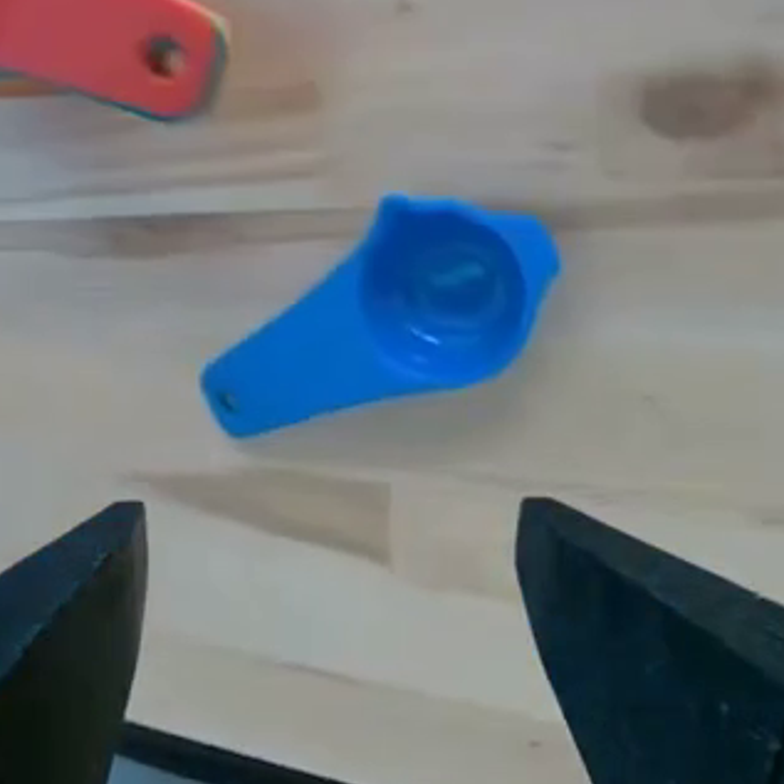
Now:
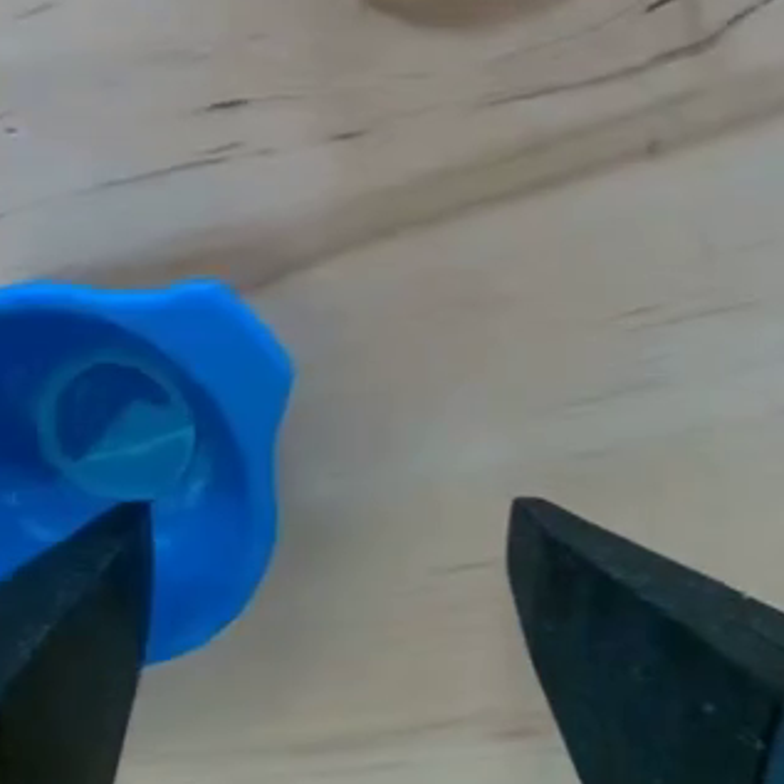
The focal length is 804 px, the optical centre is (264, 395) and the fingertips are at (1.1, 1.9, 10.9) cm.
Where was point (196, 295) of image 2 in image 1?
[530, 226]
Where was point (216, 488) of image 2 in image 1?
[504, 315]
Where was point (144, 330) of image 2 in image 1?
[504, 236]
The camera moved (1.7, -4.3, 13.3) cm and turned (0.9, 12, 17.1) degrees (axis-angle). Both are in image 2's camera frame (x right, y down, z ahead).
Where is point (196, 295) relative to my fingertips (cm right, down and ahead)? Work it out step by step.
In image 1: (530, 226)
Lens distortion: small
Without the rotation = (530, 226) rotated by (-0.9, -12, -17.1) degrees = (299, 202)
Parallax in x = 299 - 196 = 103 px
Pixels from centre = 299 - 264 = 35 px
Depth = (focal length * move right - pixels from centre * move ahead) / parallax = (804 * 1.7 - 35 * 13.3) / 103 = (1366.8 - 465.5) / 103 = 901.3 / 103 = 8.8 cm
Right of the camera = (x - centre x) * depth / focal length = (196 - 264) * 8.8 / 804 = -0.7 cm
Down from the camera = (y - centre y) * depth / focal length = (295 - 395) * 8.8 / 804 = -1.1 cm
From the fingertips = (right, down, depth) - fingertips = (-0.7, -1.1, 8.8) - (1.1, 1.9, 10.9) = (-1.8, -3.0, -2.1) cm
Would the fingertips close on that exact spot? no
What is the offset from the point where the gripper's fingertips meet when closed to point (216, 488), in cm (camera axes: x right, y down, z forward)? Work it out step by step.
In image 1: (504, 315)
Lens distortion: small
Without the rotation = (504, 315) rotated by (-0.9, -12, -17.1) degrees = (301, 290)
Parallax in y = 290 - 488 = -198 px
Pixels from centre = 290 - 395 = -105 px
Depth = (focal length * move down - pixels from centre * move ahead) / parallax = (804 * (-4.3) - (-105) * 13.3) / (-198) = (-3457.2 - (-1396.5)) / (-198) = -2060.7 / (-198) = 10.4 cm
Right of the camera = (x - centre x) * depth / focal length = (216 - 264) * 10.4 / 804 = -0.6 cm
Down from the camera = (y - centre y) * depth / focal length = (488 - 395) * 10.4 / 804 = 1.2 cm
From the fingertips = (right, down, depth) - fingertips = (-0.6, 1.2, 10.4) - (1.1, 1.9, 10.9) = (-1.7, -0.7, -0.5) cm
Would the fingertips close on that exact spot? yes
